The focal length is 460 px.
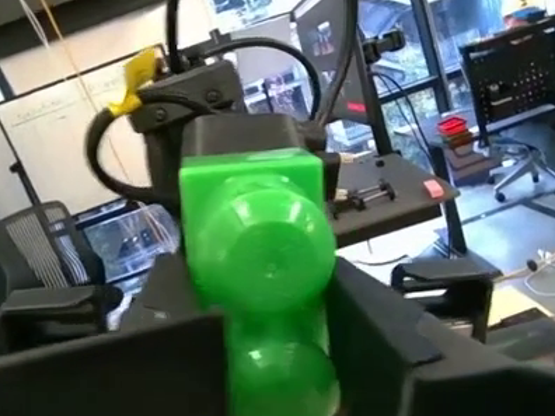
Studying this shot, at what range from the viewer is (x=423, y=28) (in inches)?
135.37

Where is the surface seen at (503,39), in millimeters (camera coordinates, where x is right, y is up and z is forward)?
(1039, 773, 2094)

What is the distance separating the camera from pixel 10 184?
3.063 meters

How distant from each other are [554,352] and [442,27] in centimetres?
331.7

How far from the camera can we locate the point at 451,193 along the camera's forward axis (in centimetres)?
99.2

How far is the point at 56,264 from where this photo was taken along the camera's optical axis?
100.78 inches

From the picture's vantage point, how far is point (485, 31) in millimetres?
3458

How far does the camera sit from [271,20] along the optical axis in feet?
9.939

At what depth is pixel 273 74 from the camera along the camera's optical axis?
124.49 inches

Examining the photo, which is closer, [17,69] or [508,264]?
[508,264]

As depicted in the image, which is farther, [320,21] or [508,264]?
[508,264]

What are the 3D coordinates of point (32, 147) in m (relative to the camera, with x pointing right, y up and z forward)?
(-1.656, 0.408, 3.011)

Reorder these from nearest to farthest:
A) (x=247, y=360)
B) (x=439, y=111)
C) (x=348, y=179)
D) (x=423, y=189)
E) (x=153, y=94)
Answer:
(x=247, y=360) → (x=153, y=94) → (x=423, y=189) → (x=348, y=179) → (x=439, y=111)

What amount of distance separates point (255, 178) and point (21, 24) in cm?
377.1

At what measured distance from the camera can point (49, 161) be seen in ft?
9.994

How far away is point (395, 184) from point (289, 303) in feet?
3.685

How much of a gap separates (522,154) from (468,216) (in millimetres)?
577

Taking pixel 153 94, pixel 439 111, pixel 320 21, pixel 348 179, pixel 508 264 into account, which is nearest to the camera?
pixel 153 94

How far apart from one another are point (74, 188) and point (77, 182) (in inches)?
1.78

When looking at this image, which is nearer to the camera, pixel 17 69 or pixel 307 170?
pixel 307 170

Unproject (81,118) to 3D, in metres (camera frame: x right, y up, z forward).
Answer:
(-1.318, 0.605, 3.009)

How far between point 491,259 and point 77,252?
236.8 cm

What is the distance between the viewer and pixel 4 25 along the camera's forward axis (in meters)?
3.115
